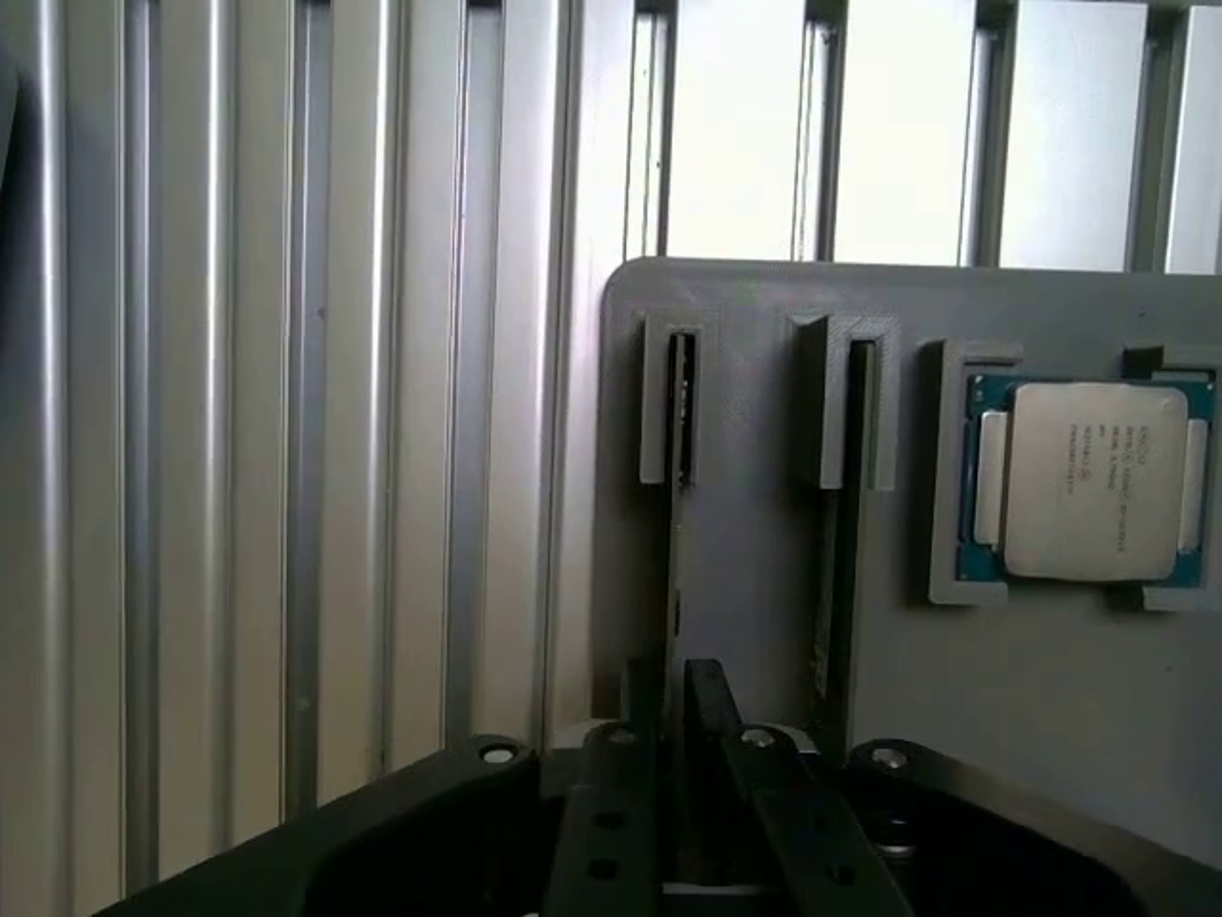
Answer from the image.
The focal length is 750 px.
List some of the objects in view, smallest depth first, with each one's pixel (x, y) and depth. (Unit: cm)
silver CPU processor: [1093, 482], 15.9 cm
gray plastic tray: [1108, 703], 17.6 cm

